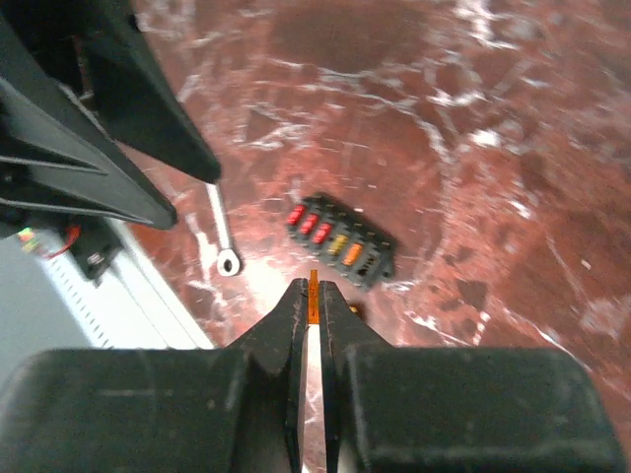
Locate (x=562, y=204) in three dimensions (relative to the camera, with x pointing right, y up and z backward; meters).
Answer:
(0.188, 0.027, -0.296)

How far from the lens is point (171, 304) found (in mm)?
427

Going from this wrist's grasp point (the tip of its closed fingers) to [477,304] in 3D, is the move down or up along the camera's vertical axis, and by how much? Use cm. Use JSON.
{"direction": "down", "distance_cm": 3.5}

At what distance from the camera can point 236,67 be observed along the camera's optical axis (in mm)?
414

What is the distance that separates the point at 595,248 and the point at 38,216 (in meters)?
0.54

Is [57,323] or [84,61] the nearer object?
[84,61]

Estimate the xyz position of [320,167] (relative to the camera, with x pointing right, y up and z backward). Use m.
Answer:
(0.003, 0.070, -0.371)

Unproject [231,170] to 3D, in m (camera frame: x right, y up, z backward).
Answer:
(-0.092, 0.072, -0.408)

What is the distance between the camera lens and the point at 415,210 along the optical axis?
33.6 centimetres

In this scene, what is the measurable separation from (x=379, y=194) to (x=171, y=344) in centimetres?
27.7

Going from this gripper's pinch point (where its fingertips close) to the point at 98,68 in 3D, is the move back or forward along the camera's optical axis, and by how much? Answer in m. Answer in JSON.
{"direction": "forward", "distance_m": 0.027}

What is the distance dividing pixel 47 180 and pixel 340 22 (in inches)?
12.22

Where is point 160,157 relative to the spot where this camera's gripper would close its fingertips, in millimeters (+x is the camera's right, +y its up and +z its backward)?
(-76, 60, -49)

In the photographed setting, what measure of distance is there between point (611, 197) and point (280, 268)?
0.915 feet

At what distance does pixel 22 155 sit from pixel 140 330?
32.9cm

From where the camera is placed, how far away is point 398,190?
342 mm

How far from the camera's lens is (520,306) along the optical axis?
11.90 inches

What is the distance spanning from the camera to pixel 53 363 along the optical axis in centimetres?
3.4

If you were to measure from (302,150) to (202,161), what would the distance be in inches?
7.79

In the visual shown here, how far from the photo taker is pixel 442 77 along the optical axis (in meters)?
0.33

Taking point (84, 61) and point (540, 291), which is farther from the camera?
point (540, 291)

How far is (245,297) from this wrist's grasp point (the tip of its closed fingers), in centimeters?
25.7

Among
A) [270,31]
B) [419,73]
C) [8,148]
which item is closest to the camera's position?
[8,148]

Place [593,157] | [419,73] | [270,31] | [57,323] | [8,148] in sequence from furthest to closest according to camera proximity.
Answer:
1. [57,323]
2. [270,31]
3. [419,73]
4. [593,157]
5. [8,148]

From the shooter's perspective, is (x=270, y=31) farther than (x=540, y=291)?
Yes

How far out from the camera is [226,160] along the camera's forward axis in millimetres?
411

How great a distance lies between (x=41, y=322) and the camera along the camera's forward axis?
50.2cm
